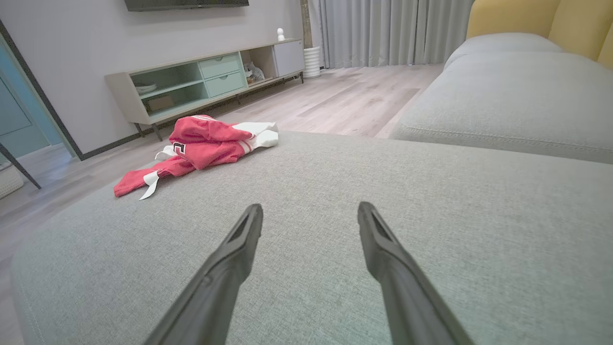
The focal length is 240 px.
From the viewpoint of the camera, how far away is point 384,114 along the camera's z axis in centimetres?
163.5

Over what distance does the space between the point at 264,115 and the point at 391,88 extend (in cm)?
119.1

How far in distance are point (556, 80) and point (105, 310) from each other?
100.0cm

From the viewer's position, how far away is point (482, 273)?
0.546 ft

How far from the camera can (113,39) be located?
1650 mm

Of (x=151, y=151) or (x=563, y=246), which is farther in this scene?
(x=151, y=151)

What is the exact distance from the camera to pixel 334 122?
1625 millimetres

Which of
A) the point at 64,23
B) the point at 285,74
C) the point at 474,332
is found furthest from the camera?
the point at 285,74

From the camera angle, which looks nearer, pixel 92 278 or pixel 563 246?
pixel 563 246

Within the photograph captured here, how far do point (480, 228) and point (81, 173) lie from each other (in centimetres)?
209.1

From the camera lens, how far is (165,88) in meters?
1.778

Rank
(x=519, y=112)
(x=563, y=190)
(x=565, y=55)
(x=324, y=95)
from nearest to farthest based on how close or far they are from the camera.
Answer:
(x=563, y=190), (x=519, y=112), (x=565, y=55), (x=324, y=95)

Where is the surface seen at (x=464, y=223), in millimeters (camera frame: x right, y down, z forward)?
(139, 28, 207)

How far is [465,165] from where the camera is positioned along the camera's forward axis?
288mm

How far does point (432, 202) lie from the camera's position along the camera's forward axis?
0.774 ft

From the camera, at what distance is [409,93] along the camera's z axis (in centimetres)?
197.4

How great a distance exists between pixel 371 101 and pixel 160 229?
1940mm

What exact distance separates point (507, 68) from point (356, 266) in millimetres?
945

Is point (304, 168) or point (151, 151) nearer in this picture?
point (304, 168)

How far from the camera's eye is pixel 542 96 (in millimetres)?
497

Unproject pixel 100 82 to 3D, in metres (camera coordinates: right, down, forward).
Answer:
(-1.510, -0.797, 1.663)

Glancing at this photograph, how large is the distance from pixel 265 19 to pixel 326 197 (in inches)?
124.92

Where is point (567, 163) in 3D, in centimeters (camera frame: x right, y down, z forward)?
(30.9, -3.3, 26.6)
